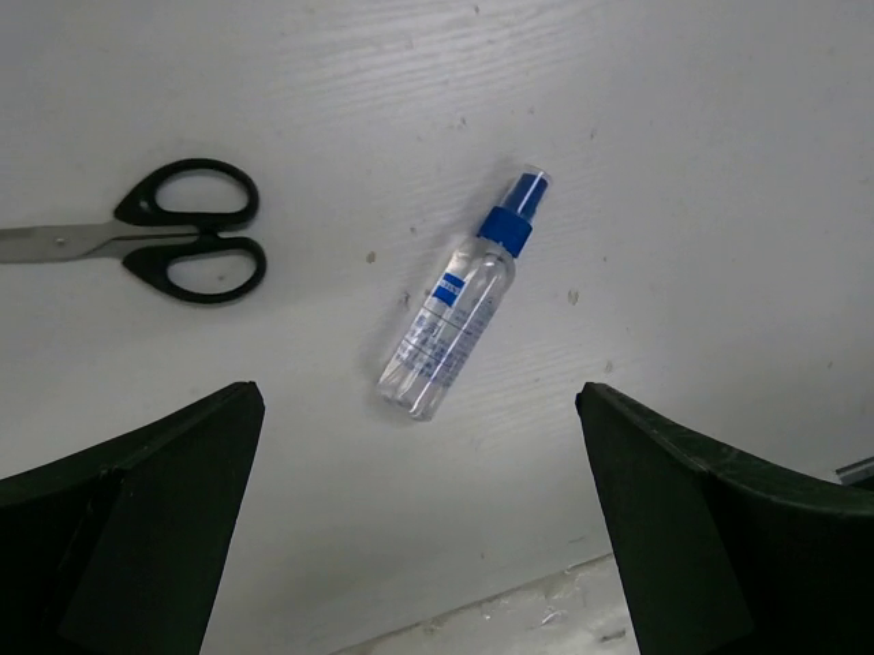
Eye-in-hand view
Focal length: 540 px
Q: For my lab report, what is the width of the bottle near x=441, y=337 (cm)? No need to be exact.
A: 3 cm.
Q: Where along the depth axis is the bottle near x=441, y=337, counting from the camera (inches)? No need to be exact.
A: 10 in.
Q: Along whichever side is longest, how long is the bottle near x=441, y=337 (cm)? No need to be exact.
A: 13 cm.
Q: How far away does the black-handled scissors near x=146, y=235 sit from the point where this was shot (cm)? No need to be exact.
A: 23 cm.
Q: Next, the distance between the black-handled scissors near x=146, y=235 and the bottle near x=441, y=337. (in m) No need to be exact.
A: 0.14 m.
